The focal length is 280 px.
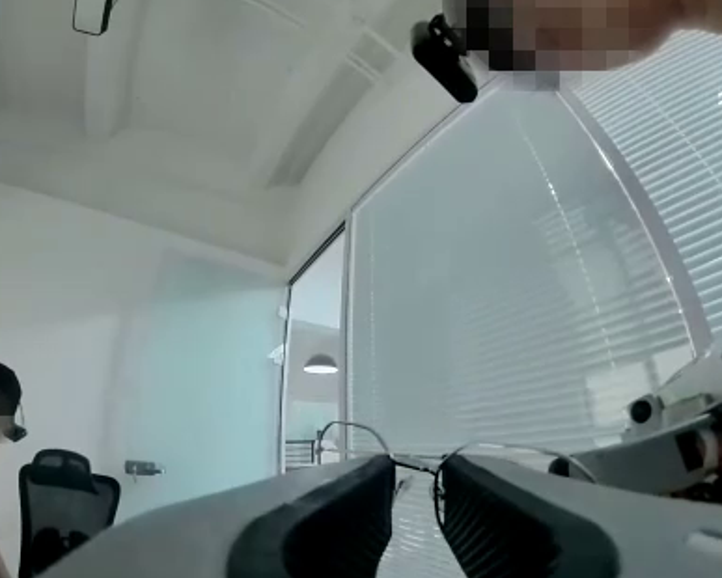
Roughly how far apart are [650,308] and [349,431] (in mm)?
1026

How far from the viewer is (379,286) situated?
1.122 metres

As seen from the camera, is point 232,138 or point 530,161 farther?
point 232,138

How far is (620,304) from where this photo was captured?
39.2cm

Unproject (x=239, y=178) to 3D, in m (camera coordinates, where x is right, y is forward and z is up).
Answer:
(-1.141, 2.574, 1.036)

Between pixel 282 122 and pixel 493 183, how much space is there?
2197 mm

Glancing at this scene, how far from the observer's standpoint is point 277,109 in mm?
2215

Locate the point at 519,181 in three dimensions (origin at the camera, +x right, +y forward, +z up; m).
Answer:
(0.422, 0.684, 0.311)

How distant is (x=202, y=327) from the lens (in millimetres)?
1816

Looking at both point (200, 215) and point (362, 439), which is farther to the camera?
point (200, 215)

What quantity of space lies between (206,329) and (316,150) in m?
1.841

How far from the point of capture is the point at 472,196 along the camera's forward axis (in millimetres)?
824

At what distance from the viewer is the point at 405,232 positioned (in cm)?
107.5

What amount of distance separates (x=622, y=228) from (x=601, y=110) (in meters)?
0.359

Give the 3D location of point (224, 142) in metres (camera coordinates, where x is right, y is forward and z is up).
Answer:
(-1.258, 2.426, 1.330)

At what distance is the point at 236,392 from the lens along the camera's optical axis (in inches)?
68.64

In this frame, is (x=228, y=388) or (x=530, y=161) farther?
(x=228, y=388)

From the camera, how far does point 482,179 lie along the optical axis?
0.807 metres

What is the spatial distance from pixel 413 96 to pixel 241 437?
225.7cm

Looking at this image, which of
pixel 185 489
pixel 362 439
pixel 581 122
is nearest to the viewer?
pixel 581 122

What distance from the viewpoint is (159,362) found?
1.579 m

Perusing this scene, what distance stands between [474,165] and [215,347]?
1815mm

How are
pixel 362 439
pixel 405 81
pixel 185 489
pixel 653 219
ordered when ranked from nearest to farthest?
pixel 653 219, pixel 362 439, pixel 185 489, pixel 405 81
